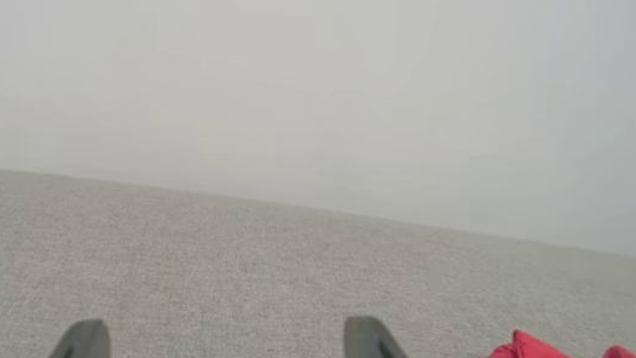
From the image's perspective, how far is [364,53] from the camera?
66.3 centimetres

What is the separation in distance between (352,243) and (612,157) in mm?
438

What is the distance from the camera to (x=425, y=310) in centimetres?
36.3

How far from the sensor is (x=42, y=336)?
27.6cm

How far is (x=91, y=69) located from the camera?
25.01 inches

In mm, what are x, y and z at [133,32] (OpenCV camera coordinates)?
(-191, -152, 627)

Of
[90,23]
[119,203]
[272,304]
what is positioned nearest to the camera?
[272,304]

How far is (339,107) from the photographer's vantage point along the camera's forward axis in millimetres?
680

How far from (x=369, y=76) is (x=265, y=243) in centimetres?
31.4

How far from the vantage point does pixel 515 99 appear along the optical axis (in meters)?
0.700

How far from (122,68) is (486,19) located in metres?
0.379

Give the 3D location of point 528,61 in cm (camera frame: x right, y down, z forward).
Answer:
(22.0, -12.0, 68.5)

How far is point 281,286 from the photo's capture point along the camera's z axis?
35.7 cm

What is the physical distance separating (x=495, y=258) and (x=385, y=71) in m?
0.279

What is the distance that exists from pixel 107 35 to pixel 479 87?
0.399m

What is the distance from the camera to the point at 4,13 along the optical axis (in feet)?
1.984

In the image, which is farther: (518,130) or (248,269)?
(518,130)

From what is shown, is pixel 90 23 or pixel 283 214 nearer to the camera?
pixel 283 214

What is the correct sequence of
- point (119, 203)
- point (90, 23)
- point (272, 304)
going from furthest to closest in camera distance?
1. point (90, 23)
2. point (119, 203)
3. point (272, 304)

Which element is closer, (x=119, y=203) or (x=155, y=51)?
(x=119, y=203)

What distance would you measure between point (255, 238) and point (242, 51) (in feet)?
0.955

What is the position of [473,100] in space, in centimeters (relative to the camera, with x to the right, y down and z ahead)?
(16.6, -8.1, 69.4)

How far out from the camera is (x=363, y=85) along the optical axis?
0.674 metres
